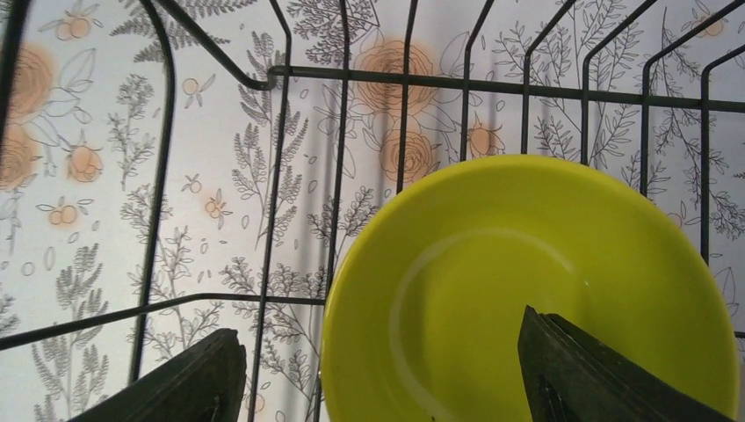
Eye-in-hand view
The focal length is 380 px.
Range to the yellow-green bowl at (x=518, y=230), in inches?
Depth: 5.7 inches.
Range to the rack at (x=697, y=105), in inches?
Depth: 7.2 inches.
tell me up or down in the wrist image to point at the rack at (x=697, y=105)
Up.
